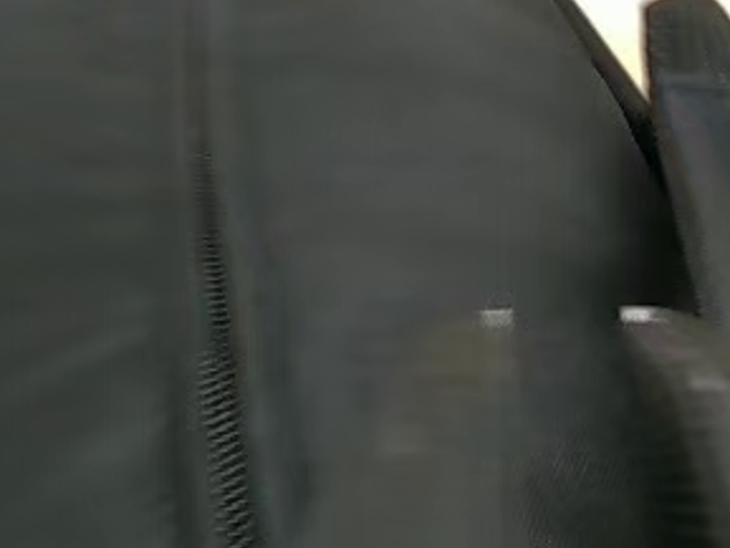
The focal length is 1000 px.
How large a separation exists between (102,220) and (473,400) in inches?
5.11

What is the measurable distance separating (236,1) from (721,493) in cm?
18.6

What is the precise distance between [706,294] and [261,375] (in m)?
0.070

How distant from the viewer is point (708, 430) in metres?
0.068

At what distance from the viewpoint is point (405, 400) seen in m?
0.076

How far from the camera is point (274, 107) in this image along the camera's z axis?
8.08 inches

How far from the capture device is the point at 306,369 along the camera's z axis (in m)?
0.164

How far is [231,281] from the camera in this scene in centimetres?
17.5

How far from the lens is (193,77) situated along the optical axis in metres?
0.212

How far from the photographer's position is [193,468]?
0.155 metres

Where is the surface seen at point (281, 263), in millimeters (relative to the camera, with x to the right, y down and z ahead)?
(-14, -2, 178)

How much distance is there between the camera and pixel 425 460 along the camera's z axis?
0.069 m

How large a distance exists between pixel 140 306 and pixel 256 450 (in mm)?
38

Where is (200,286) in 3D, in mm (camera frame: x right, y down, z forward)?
(-28, 2, 176)

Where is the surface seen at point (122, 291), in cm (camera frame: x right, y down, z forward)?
(-4.2, 0.3, 17.9)

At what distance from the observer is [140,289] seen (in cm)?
17.9
